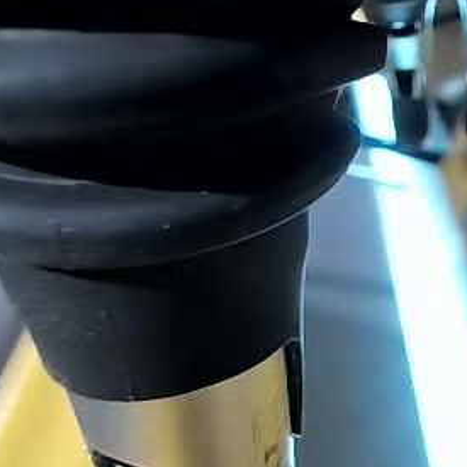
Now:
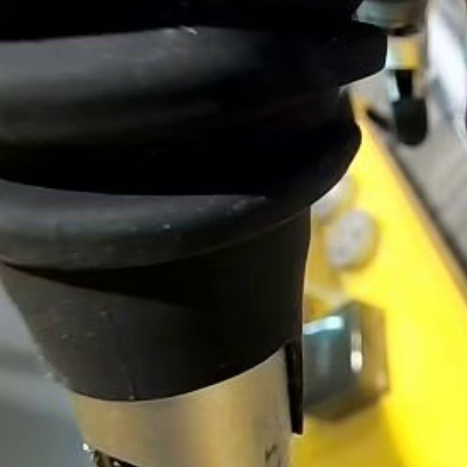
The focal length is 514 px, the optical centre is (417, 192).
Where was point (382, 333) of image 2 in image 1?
out of view
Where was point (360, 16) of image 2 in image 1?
on the gripper
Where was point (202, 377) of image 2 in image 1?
on the gripper
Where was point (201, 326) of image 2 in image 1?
on the gripper
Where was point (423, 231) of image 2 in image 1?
out of view
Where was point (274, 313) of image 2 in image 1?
on the gripper
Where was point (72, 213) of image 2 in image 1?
on the gripper
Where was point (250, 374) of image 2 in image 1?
on the gripper
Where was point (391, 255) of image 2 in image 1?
out of view
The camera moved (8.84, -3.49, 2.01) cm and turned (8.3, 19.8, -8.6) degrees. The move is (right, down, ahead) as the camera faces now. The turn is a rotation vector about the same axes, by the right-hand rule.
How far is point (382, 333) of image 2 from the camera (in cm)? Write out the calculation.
Same point in image 1: out of view, so can't triangulate
Depth by eye ≈ 62.2 cm
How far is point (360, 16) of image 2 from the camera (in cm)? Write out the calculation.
Same point in image 1: it moves with the camera, so can't triangulate
Depth by eye ≈ 11.0 cm
